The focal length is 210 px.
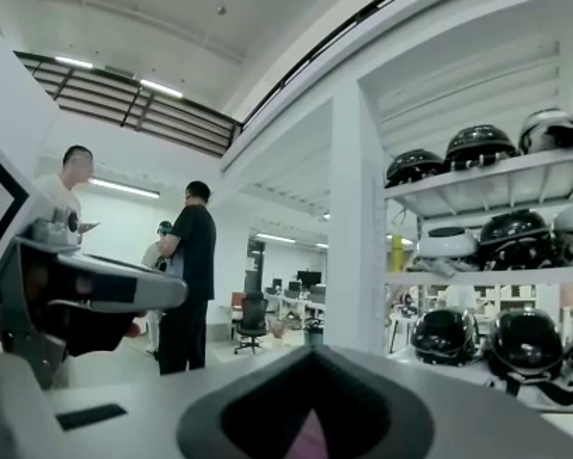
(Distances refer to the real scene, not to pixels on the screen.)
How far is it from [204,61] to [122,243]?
14.252 feet

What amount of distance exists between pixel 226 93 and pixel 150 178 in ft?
10.662

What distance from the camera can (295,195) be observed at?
377.6cm

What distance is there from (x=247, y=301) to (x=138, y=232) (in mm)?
2334

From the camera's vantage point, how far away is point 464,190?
80.1 centimetres

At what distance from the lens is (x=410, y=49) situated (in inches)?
33.10

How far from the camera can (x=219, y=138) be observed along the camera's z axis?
3272 mm

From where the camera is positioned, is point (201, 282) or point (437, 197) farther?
point (201, 282)

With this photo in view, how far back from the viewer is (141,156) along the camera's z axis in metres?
2.639

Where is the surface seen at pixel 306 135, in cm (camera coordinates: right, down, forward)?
(16.3, -82.2, 176.5)

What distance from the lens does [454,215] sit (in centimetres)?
110.3

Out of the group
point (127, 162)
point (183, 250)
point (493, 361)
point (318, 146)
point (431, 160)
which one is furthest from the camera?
point (127, 162)

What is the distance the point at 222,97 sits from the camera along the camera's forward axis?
5.218 m

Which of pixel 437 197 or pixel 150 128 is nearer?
pixel 437 197

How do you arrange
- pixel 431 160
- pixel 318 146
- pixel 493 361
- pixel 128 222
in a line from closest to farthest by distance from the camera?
pixel 493 361 < pixel 431 160 < pixel 318 146 < pixel 128 222

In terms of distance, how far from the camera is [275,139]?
1888 mm

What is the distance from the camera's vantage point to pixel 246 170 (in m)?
2.519

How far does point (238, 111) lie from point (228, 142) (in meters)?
1.868

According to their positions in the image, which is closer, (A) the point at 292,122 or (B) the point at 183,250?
(B) the point at 183,250

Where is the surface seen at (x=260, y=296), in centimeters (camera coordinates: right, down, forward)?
(-51.9, 129.9, 400.9)

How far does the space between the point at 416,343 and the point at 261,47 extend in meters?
5.294

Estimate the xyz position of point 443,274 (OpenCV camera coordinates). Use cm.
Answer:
(59.2, 16.9, 66.5)

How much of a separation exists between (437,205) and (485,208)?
1.011ft
